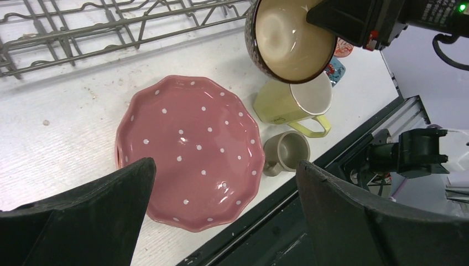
(1) In an unaltered print of this photo, which half, left or right, should you tell a friend to check for the part of the dish rack at [119, 19]? Answer in JSON.
Solution: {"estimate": "left"}
(2) Nudging the yellow mug sideways with fingers on its left side in the camera's view: toward the gripper or away from the gripper? Answer in JSON.
Solution: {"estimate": "away from the gripper"}
